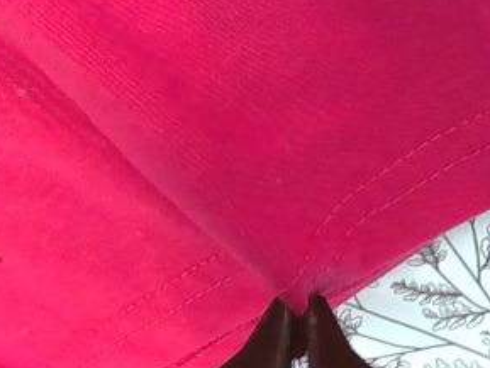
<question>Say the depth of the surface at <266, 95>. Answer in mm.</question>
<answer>~136 millimetres.</answer>
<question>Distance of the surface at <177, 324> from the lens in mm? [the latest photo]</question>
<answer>~170 millimetres.</answer>
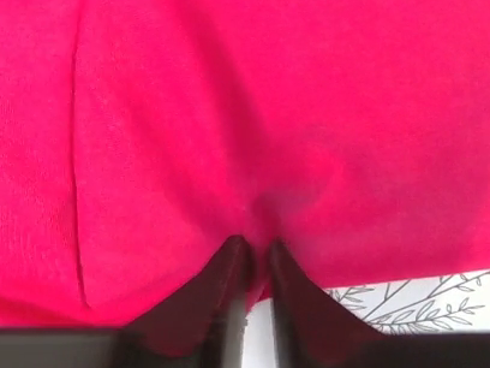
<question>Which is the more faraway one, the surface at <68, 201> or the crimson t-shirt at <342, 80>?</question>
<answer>The surface at <68, 201>.</answer>
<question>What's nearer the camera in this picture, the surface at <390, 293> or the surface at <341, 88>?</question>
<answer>The surface at <341, 88>.</answer>
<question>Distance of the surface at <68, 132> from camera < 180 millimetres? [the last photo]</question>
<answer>Yes.</answer>
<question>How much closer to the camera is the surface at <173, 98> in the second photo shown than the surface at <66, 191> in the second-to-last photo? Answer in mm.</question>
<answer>25 millimetres.</answer>
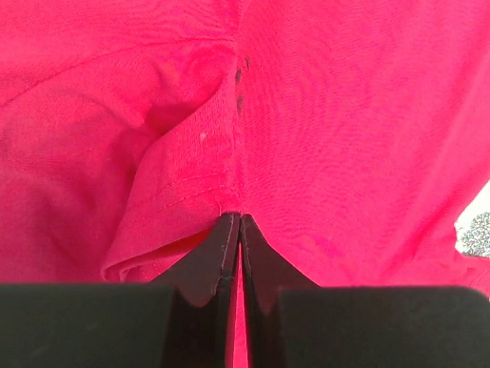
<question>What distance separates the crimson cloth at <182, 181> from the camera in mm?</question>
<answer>~151 millimetres.</answer>
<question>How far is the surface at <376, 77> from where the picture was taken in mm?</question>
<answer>~220 millimetres.</answer>
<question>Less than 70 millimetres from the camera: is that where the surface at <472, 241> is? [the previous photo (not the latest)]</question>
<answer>No.</answer>
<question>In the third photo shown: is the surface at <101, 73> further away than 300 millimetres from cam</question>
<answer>No.</answer>
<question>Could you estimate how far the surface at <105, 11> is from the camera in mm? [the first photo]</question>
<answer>~130 millimetres.</answer>
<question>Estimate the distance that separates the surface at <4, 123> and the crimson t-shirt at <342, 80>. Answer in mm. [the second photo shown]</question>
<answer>~97 millimetres.</answer>
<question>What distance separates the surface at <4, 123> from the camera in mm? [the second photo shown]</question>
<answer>~138 millimetres.</answer>
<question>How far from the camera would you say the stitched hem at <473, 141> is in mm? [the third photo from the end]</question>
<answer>~134 millimetres.</answer>
